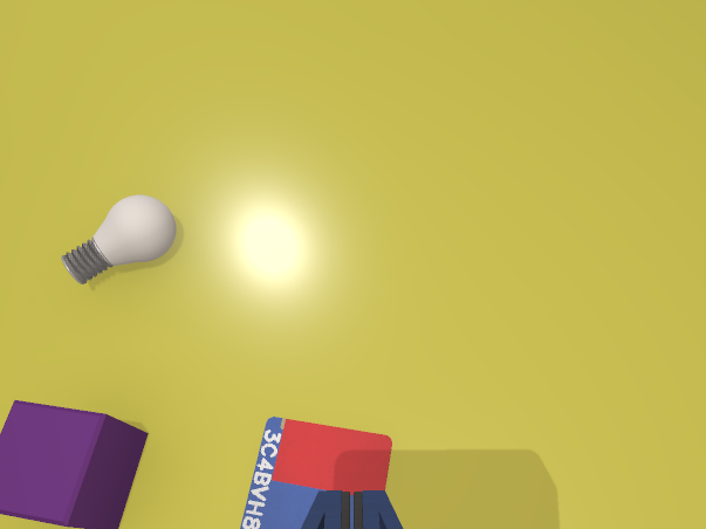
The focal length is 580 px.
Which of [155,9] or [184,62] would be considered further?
[155,9]

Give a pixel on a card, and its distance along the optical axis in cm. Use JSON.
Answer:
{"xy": [306, 471], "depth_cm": 23.6}

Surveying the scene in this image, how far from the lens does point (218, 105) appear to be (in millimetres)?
335

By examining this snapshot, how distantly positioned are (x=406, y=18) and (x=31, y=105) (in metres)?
0.23

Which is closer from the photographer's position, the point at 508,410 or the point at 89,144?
the point at 508,410

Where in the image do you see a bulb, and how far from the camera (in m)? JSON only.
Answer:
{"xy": [124, 238], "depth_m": 0.267}

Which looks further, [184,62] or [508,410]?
[184,62]

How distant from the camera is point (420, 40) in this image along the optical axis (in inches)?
13.35

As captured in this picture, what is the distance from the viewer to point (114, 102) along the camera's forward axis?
34.6 cm

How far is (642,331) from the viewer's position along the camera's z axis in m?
0.25

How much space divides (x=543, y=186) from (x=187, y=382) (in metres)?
0.19

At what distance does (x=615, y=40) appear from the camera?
32.1 centimetres

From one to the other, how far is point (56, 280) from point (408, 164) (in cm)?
18.7

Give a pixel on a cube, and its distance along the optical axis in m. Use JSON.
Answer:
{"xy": [62, 467], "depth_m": 0.210}

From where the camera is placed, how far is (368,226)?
0.29 metres

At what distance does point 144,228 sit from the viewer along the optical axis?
26.8cm

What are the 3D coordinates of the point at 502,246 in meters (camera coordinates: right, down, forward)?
(0.070, -0.008, 0.272)

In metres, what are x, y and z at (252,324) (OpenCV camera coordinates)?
(-0.046, 0.028, 0.270)

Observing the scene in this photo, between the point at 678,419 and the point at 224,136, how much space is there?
10.13 inches

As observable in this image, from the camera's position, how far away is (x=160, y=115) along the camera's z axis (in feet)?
1.11
